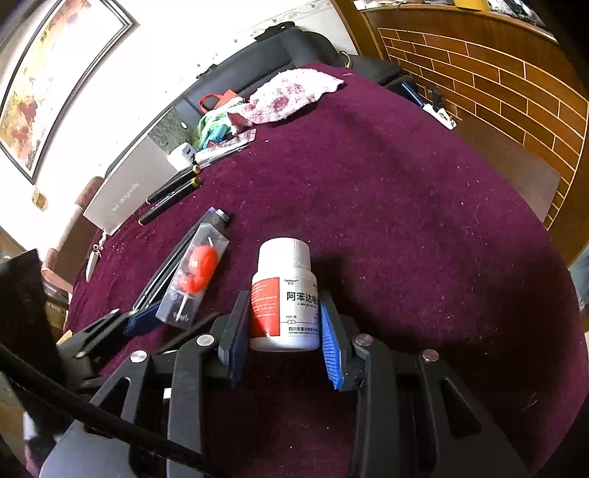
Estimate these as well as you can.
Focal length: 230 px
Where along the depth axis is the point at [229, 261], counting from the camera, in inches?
7.2 inches, roughly.
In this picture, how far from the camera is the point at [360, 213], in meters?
It's about 0.143 meters away.
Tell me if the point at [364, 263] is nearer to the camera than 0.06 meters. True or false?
False.
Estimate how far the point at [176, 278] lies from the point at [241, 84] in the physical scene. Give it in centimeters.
The distance is about 132.0 centimeters.
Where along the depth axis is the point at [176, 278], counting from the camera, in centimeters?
It's roughly 15.9 centimeters from the lens.
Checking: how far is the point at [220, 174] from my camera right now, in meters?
It's roughly 0.280 meters from the lens.
